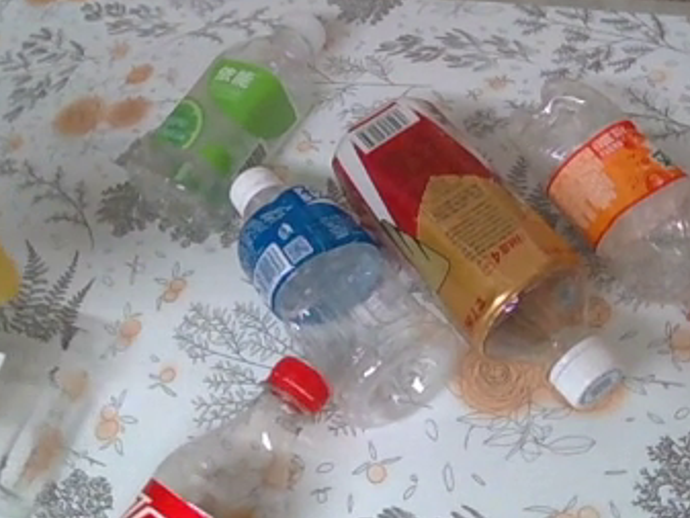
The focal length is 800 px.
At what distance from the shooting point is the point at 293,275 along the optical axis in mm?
394

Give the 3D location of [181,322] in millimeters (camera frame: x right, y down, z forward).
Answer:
(-95, 36, 467)

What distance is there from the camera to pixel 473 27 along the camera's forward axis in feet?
1.780

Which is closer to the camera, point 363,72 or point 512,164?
point 512,164

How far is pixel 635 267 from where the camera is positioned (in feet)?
1.274

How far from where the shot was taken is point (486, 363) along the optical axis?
0.411 metres

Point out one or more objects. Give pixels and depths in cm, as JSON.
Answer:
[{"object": "blue-labelled bottle", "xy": [297, 256], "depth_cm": 39.6}]

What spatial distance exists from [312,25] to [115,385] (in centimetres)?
26.5

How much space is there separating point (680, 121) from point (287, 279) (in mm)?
250

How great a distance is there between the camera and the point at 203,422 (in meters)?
0.430

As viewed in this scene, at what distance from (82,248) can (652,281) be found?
1.125ft

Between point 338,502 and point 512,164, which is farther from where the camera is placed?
point 512,164

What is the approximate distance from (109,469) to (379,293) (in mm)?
170

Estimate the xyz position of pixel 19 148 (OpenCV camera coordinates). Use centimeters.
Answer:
(-24.1, -8.2, 58.4)

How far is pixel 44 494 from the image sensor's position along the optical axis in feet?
1.409

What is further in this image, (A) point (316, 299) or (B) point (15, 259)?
(B) point (15, 259)

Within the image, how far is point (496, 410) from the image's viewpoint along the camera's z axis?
39.6cm

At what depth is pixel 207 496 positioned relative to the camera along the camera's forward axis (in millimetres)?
369
